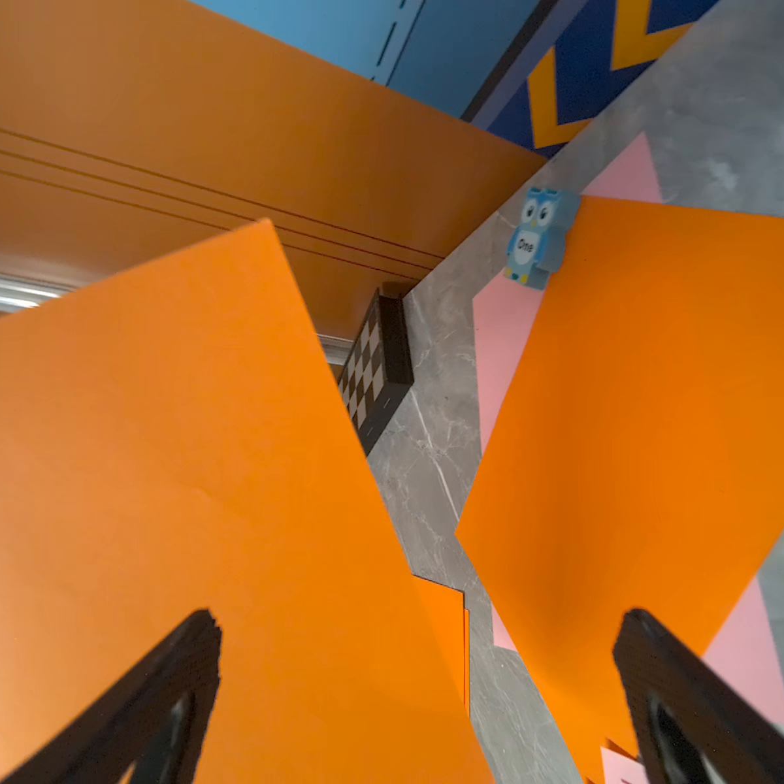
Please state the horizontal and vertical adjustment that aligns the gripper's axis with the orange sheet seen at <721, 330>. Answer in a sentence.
Before approaching the orange sheet seen at <721, 330>, the arm must first move 15.1 centimeters to the right and 1.1 centimeters up.

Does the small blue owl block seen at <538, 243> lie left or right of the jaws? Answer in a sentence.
Horizontally, the small blue owl block seen at <538, 243> is offset from the gripper to the right.

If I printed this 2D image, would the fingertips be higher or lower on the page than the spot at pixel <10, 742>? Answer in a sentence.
In the 2D image, the fingertips appear higher than the spot at pixel <10, 742>.

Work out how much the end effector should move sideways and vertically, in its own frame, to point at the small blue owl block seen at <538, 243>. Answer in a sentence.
The alignment correction needed for the small blue owl block seen at <538, 243> in the gripper's frame is 9.0 centimeters to the right and 2.6 centimeters up.

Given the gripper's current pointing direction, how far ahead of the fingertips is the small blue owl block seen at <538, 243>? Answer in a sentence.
To be level with the small blue owl block seen at <538, 243>, the gripper must still advance 28.6 centimeters.

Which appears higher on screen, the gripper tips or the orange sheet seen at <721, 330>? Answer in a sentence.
The orange sheet seen at <721, 330> is higher in the photo.

